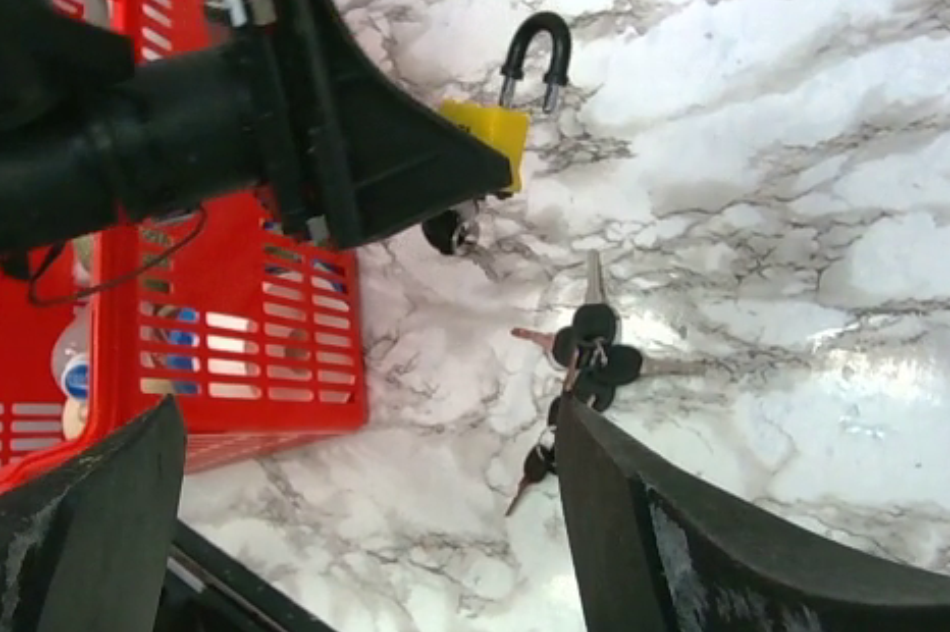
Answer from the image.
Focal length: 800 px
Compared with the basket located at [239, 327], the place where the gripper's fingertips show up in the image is lower.
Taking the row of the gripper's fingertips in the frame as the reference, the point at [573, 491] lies below it.
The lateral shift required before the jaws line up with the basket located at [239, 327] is 10 cm to the left.
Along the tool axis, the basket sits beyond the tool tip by 26 cm.
